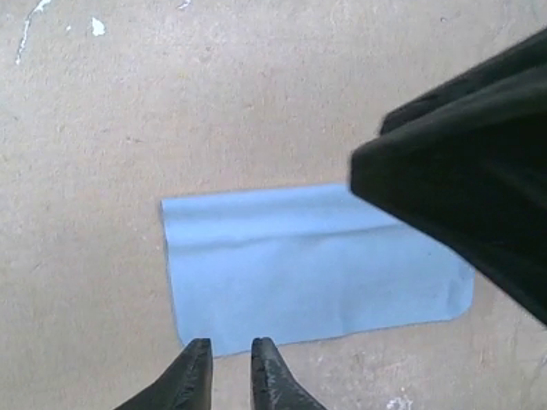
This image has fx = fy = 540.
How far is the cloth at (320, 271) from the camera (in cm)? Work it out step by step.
Actual span ~ 6.6 cm
Endpoints: (312, 187), (327, 338)
Span in pixels = sqrt((327 - 312)**2 + (338 - 187)**2) = 152 px
Depth = focal length * actual span / span in pixels = 540 * 6.6 / 152 = 23.4 cm
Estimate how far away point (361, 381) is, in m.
0.242
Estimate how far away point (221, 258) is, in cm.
22.6
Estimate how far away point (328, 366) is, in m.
0.238
